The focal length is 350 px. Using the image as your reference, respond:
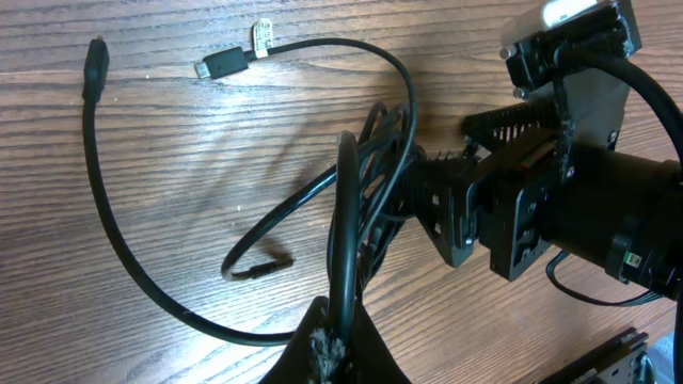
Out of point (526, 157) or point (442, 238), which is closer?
point (526, 157)

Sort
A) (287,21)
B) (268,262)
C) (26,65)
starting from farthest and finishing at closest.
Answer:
(268,262)
(287,21)
(26,65)

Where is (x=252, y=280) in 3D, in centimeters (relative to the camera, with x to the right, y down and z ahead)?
(-5.9, 5.7, 22.8)

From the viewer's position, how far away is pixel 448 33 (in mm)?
256

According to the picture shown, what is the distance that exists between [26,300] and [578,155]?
0.290 meters

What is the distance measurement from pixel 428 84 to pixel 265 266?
17.5 centimetres

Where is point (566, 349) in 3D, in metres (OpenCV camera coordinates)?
(0.272, 0.190, 0.418)

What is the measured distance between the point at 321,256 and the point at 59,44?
7.34 inches

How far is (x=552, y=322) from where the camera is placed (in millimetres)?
394

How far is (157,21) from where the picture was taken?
177mm

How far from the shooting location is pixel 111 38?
0.171 meters

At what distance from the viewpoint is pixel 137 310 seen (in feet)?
0.658

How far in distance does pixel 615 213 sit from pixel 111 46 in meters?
0.253

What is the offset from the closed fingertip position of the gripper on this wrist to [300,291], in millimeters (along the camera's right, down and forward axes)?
(-29, 36, 149)

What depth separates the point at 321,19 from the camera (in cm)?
21.4

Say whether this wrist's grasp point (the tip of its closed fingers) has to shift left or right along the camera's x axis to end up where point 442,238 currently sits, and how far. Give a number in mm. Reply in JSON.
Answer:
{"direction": "right", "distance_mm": 58}

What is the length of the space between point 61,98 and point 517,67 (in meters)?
0.216

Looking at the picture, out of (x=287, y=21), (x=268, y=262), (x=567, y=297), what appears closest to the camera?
(x=287, y=21)

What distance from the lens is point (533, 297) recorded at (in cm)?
36.8

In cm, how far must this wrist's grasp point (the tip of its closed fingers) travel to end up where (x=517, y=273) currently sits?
13.0

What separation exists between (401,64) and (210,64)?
0.420 ft

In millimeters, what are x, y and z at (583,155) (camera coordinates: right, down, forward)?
(121, -19, 173)

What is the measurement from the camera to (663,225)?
0.468ft

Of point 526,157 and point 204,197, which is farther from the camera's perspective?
point 204,197

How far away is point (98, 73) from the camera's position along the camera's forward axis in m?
0.170

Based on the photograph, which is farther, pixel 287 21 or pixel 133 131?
pixel 287 21

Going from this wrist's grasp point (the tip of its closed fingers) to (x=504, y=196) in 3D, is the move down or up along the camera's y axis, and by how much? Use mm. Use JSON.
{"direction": "up", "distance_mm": 32}
